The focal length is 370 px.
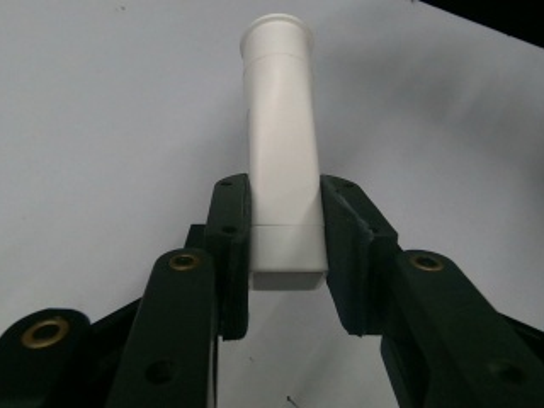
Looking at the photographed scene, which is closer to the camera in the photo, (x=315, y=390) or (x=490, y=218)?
(x=315, y=390)

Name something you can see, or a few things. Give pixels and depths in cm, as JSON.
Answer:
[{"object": "white plastic tube", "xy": [281, 162], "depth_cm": 10.0}]

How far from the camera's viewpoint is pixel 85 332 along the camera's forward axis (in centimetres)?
5.9

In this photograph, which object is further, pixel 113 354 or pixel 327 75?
pixel 327 75

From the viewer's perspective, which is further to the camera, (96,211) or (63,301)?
(96,211)

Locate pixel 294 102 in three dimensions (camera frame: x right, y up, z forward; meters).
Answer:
(0.006, 0.028, 0.104)

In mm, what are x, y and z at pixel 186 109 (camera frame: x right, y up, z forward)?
(-46, 50, 193)

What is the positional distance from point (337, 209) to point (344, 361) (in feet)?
0.24

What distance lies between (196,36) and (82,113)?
90mm

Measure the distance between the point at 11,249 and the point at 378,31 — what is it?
254 mm

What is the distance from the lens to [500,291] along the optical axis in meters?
0.16

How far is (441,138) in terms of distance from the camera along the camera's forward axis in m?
0.21

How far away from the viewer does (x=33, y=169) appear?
161 mm

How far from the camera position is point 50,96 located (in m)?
0.19

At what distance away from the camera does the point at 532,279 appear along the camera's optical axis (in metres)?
0.17

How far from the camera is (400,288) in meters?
0.07

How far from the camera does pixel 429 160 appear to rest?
196 mm

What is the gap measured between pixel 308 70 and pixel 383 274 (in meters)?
0.07
